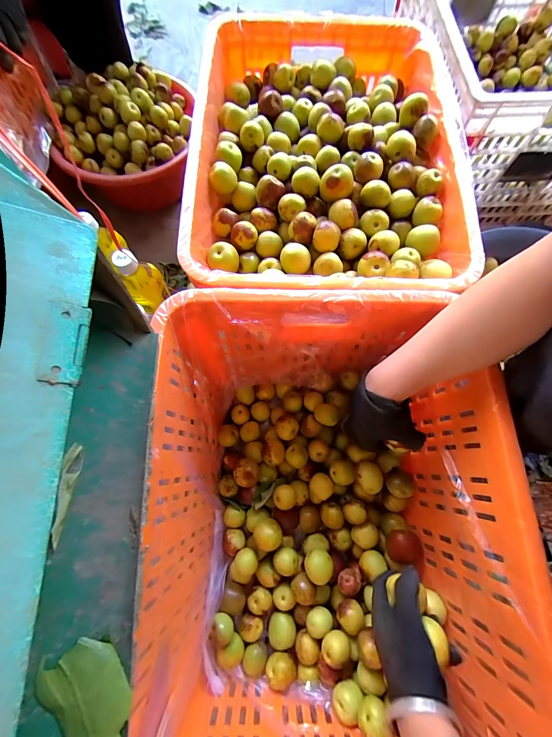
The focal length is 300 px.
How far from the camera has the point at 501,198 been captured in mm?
625

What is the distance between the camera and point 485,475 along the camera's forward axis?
31.9 centimetres

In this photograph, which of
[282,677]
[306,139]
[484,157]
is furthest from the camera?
[484,157]

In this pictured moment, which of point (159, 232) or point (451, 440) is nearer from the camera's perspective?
point (451, 440)

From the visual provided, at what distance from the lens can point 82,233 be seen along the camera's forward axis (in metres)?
0.15

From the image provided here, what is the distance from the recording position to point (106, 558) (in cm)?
17.9

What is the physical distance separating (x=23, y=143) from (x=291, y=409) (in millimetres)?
655

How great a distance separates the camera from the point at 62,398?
129 millimetres

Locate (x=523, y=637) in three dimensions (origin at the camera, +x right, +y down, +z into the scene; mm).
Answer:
(225, 244, 271)

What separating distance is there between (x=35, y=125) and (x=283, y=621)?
958 millimetres

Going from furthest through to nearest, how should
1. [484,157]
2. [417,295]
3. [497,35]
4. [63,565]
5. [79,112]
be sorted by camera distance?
1. [497,35]
2. [79,112]
3. [484,157]
4. [417,295]
5. [63,565]

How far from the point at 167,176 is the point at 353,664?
87.2 centimetres

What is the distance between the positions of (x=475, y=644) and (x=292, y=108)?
784mm

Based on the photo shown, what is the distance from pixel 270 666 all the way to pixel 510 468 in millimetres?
411

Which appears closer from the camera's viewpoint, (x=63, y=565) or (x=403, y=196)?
(x=63, y=565)

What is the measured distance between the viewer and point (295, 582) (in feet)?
1.42

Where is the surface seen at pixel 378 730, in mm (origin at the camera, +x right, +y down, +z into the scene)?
(112, 397, 327)

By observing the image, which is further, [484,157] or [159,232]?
[159,232]

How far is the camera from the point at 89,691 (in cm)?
15.6

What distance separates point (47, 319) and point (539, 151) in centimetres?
78.4

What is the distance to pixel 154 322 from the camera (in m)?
0.33

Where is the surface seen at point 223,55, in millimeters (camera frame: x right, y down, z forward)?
(-91, -540, 515)

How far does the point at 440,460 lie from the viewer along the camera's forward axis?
38.7 centimetres
